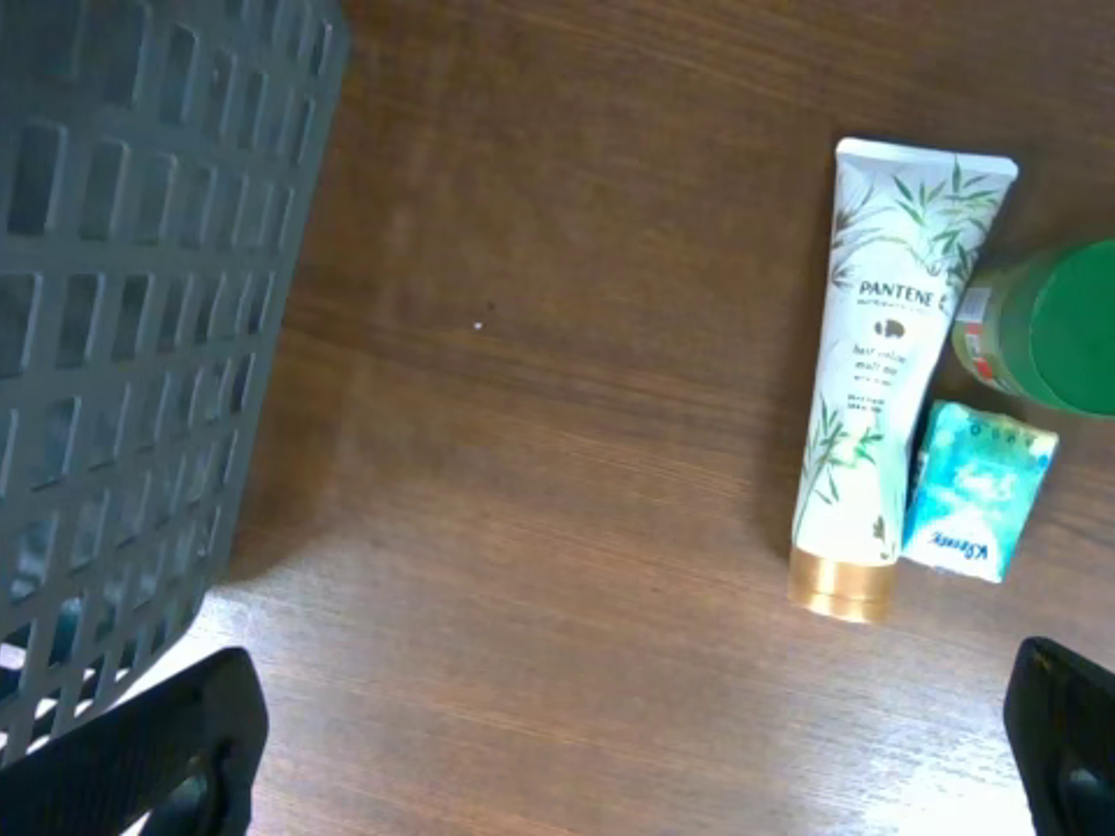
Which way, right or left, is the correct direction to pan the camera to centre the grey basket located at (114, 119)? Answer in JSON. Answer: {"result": "left"}
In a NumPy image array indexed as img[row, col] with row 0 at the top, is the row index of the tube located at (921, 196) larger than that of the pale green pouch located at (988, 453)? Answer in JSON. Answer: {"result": "no"}
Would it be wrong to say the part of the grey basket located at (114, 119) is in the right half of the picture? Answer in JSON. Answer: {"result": "yes"}
